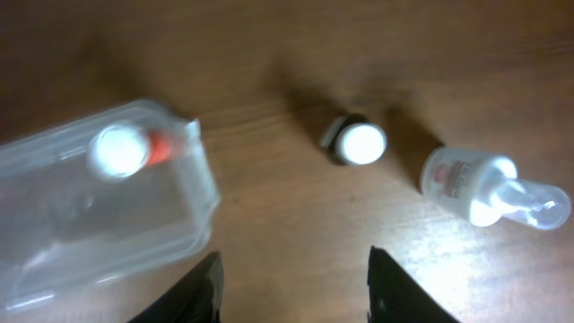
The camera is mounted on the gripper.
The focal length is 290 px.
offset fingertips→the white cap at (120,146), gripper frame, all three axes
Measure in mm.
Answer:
You'd move 108 millimetres to the left, 0 millimetres up and 104 millimetres forward.
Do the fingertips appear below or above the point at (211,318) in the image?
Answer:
The fingertips appear above the point at (211,318) in the image.
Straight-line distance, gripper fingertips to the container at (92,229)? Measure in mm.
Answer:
342 millimetres from the fingertips.
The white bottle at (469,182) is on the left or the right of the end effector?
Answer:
I'd say right.
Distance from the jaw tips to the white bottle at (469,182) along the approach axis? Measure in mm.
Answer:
It's 143 millimetres.
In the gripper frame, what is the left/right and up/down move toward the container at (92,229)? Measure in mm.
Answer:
Aligning the claw with the container at (92,229) in the gripper's frame takes 230 millimetres to the left and 147 millimetres down.
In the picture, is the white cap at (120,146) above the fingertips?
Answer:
Yes.
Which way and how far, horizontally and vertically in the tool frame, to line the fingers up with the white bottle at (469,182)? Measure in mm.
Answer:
Aligning the claw with the white bottle at (469,182) in gripper coordinates takes 155 millimetres to the right and 47 millimetres down.
